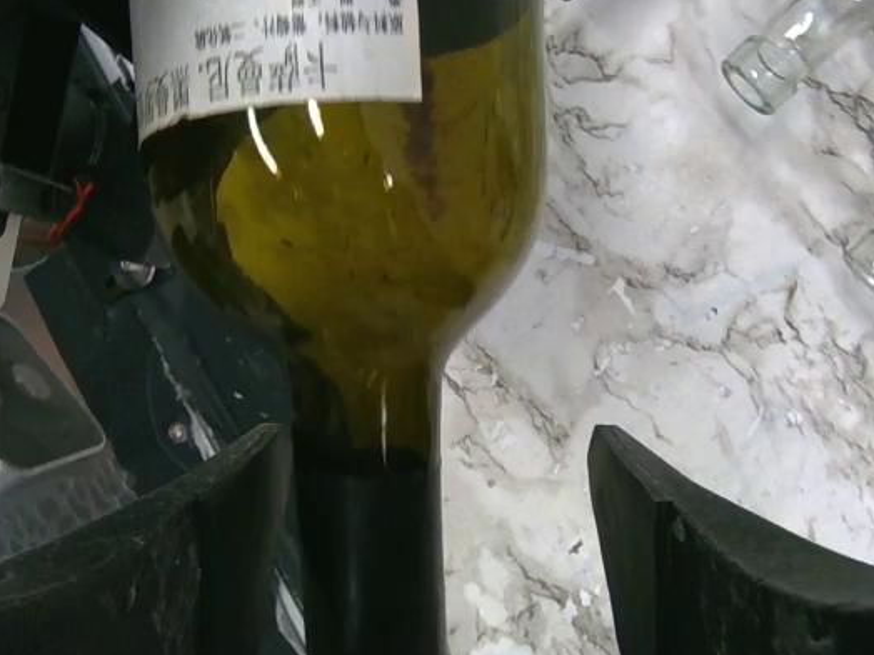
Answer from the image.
Prompt: how much left or right till im lined up with the bottle at (337, 57)
[cm]
Response: left by 1.3 cm

Prompt: How far does the hand have to reach forward to get level with the bottle at (337, 57)?
Options: 14.9 cm | 6.9 cm | 1.5 cm | 3.2 cm
Response: 1.5 cm

